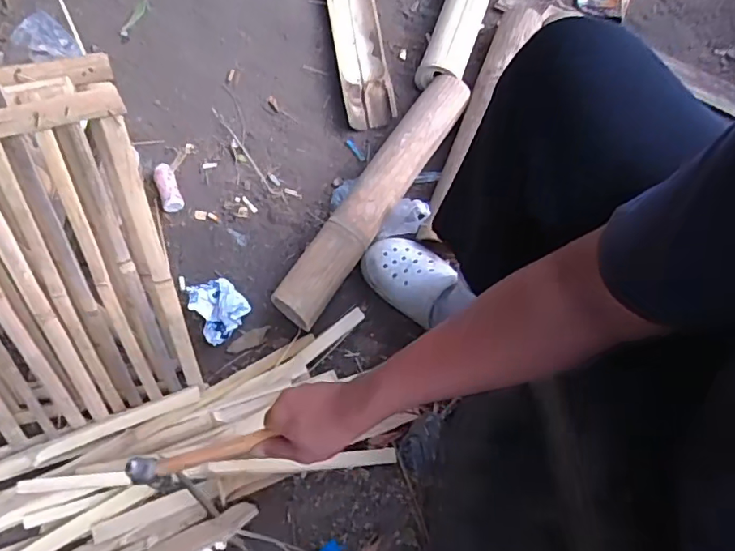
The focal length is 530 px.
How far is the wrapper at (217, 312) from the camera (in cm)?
88.6
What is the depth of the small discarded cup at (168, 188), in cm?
98.5
